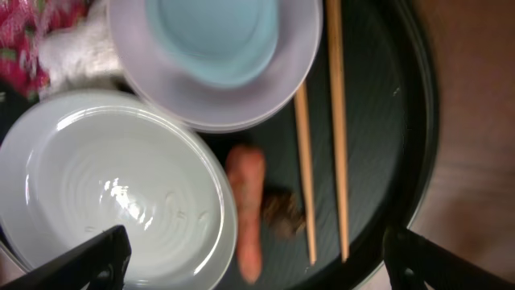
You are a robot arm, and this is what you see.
Prompt: Once the photo is flipped left to right, which side of the frame holds the plate located at column 106, row 165, left or right?
Response: right

Prompt: Is it true that the part of the plate located at column 106, row 165 is anywhere but the left half of the image?
Response: no

